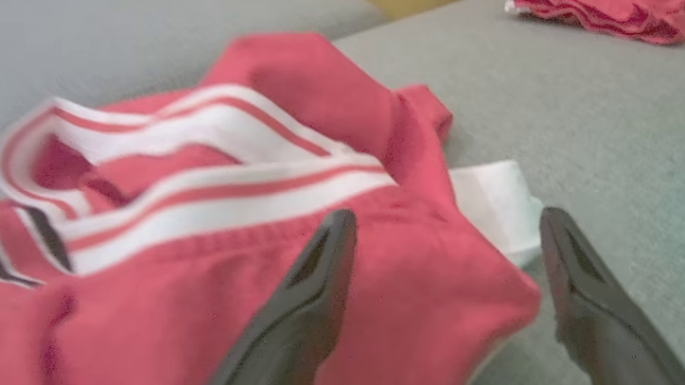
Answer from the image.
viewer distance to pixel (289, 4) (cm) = 63
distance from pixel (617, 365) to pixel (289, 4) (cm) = 64
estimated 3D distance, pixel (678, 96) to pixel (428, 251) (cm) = 24
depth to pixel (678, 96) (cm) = 24
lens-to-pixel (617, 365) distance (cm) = 6
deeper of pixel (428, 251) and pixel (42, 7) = pixel (42, 7)
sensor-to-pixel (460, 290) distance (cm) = 11
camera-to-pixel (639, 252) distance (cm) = 16
